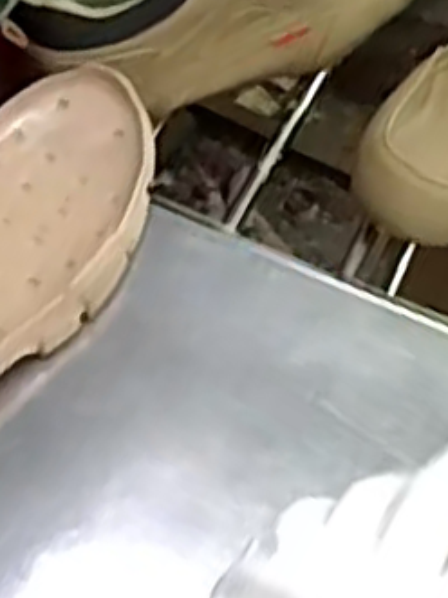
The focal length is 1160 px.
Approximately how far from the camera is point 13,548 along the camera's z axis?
1.684 feet

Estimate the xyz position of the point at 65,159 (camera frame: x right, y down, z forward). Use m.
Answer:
(-0.083, -0.073, 0.602)

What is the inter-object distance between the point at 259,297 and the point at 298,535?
0.177 metres

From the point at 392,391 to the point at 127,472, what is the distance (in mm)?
127

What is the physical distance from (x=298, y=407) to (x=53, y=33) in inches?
8.96

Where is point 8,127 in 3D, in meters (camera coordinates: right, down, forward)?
(-0.114, -0.090, 0.598)

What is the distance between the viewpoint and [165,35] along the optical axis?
611 mm

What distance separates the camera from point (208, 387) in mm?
550

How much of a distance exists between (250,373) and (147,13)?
19.8cm

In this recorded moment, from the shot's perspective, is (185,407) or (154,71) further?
(154,71)

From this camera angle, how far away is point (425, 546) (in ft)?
1.313

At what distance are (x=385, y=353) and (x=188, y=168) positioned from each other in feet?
1.291

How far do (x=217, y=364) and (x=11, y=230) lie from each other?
126 millimetres

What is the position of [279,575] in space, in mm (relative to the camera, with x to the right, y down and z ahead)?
(18, 91, 403)

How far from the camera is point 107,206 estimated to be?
1.928 ft

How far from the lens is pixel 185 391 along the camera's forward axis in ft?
1.804

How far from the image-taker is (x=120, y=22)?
59.6 centimetres

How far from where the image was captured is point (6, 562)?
1.674 feet

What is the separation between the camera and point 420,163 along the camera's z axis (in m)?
0.592
